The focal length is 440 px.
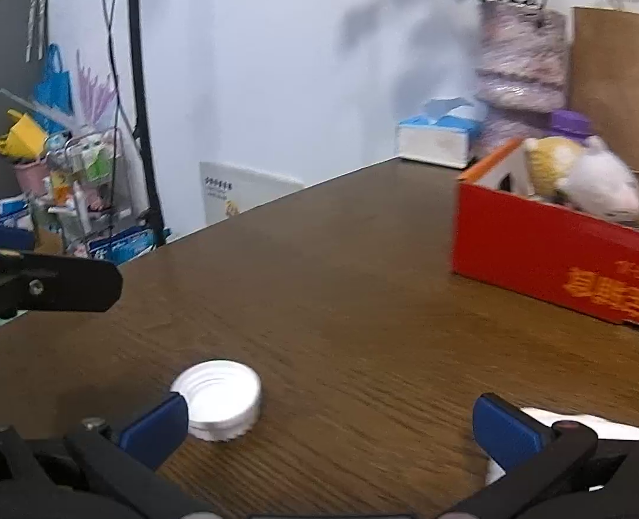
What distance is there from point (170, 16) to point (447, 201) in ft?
3.696

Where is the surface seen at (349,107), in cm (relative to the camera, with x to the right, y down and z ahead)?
(5.9, -30.9, 85.2)

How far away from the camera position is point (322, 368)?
0.228 meters

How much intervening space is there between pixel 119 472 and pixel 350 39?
0.869 metres

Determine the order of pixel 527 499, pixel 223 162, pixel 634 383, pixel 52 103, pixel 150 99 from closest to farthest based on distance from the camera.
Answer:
pixel 527 499 < pixel 634 383 < pixel 223 162 < pixel 150 99 < pixel 52 103

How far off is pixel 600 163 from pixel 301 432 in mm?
265

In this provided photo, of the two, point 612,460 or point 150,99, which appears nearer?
point 612,460

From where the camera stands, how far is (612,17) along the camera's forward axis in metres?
0.415

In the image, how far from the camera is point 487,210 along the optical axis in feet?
0.905

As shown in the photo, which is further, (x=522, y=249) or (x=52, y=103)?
(x=52, y=103)

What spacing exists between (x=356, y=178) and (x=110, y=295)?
16.78 inches

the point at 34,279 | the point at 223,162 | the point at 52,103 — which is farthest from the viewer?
the point at 52,103

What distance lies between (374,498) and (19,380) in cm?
21.6

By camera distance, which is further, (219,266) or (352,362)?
(219,266)

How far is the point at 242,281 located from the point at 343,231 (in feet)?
0.378

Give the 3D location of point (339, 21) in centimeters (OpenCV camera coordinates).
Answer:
(3.7, -47.8, 78.5)

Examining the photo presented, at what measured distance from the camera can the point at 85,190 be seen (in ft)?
4.873

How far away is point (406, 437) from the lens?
0.600 feet

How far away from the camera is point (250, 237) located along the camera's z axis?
1.256 ft

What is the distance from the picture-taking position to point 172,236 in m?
1.533

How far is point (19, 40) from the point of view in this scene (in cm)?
183.8

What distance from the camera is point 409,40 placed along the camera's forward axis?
27.82 inches

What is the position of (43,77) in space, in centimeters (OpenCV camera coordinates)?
(-159.7, -108.5, 200.9)
